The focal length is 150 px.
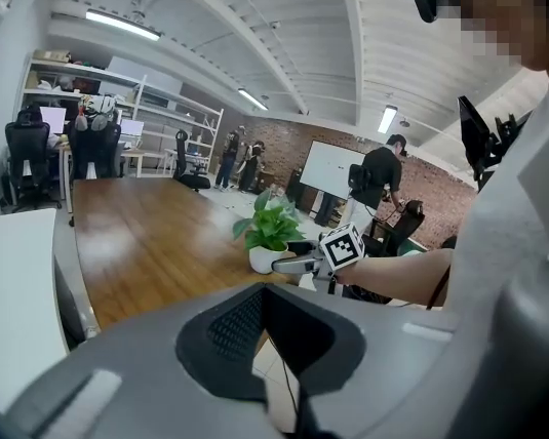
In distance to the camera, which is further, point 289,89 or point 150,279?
point 289,89

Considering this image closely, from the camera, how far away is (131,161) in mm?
2686

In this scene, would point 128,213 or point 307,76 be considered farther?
point 307,76

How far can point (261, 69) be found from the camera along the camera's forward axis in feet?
7.873

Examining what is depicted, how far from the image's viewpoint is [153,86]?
1675 millimetres

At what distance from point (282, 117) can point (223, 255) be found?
16.026ft

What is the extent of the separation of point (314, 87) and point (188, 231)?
379.9 cm

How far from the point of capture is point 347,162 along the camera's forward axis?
261.6 cm

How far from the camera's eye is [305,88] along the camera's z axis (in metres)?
2.805

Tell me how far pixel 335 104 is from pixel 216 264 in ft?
13.976

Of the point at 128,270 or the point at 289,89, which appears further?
the point at 289,89

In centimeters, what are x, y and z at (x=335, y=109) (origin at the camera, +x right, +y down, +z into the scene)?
(160.4, -278.2, 331.6)

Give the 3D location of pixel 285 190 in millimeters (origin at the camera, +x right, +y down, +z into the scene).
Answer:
(333, -846, 4442)

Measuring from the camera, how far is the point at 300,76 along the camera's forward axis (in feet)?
7.802

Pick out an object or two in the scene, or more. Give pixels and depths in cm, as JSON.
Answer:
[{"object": "plant", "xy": [268, 228], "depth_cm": 33.3}]

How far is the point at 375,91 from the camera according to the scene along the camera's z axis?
6.773 feet

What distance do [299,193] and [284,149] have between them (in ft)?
4.668

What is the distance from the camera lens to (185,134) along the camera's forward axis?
183.0 centimetres
